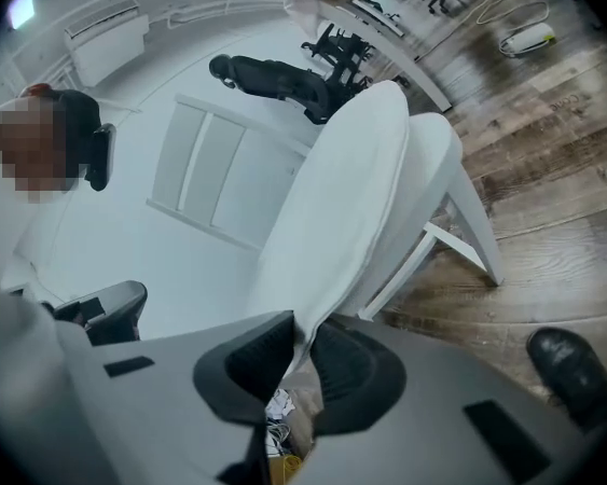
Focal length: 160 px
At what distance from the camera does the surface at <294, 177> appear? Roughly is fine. ~55 in
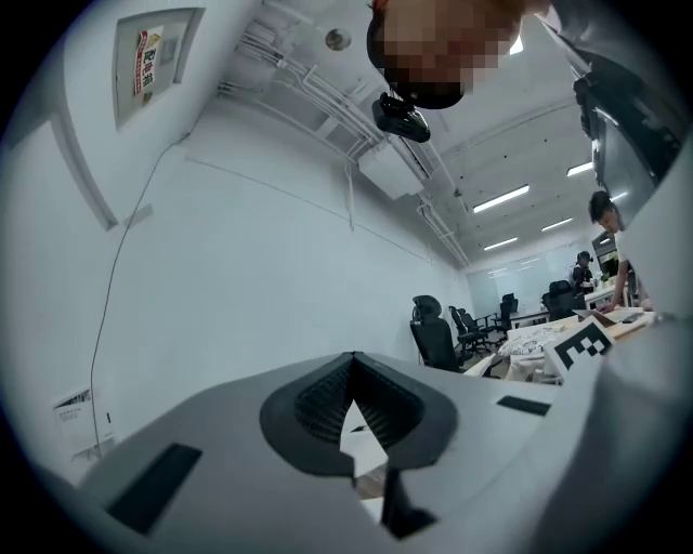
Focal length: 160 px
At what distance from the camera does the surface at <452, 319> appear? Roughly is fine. ~125 in
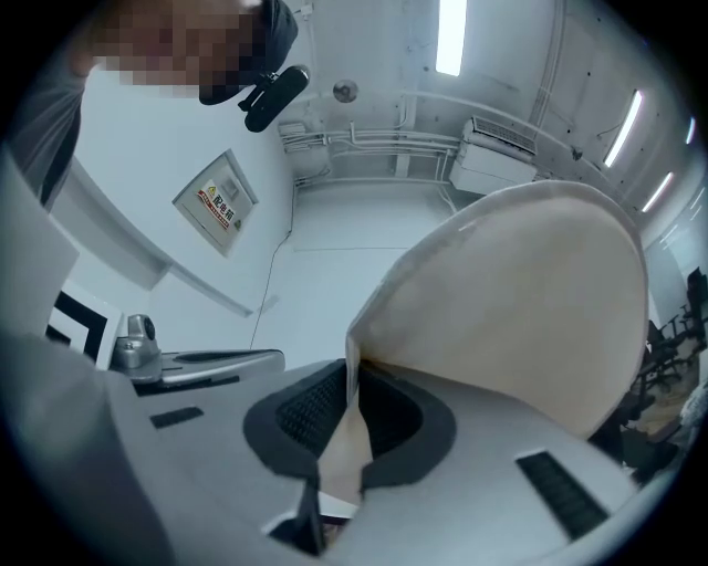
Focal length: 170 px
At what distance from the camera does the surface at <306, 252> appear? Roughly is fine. ~55 in
